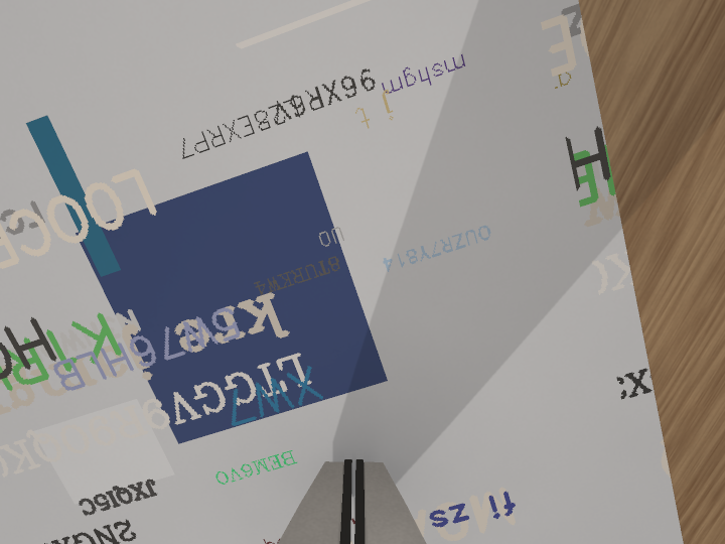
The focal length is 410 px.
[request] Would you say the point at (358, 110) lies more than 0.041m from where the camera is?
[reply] yep
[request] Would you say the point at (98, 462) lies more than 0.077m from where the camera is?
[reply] yep
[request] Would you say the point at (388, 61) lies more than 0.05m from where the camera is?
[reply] yep
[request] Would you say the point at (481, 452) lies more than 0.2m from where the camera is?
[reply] nope
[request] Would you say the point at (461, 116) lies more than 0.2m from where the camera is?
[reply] nope
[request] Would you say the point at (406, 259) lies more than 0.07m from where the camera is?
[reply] yep
